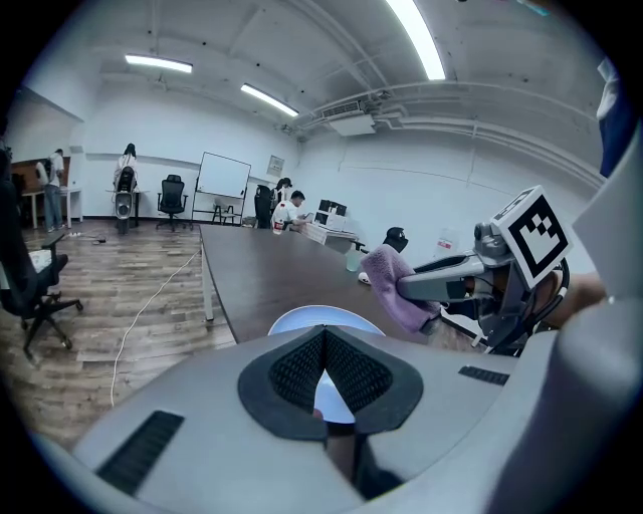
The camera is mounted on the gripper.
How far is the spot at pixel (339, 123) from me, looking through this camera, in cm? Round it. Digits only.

278

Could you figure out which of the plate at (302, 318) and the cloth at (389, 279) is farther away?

plate

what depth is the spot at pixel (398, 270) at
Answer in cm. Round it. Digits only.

17

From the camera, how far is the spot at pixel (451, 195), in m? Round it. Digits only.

1.95

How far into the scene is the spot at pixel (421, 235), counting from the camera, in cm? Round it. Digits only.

230

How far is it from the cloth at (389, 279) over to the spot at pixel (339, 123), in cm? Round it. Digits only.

395

